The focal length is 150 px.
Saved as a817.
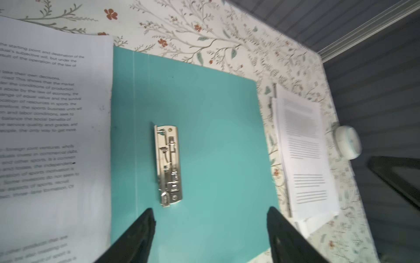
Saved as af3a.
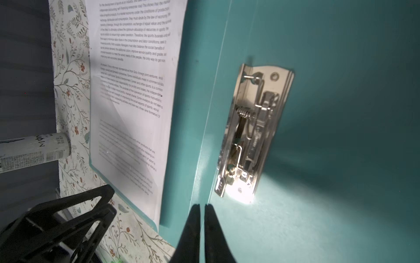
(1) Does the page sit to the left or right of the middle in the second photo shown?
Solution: left
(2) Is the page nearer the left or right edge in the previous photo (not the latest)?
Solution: right
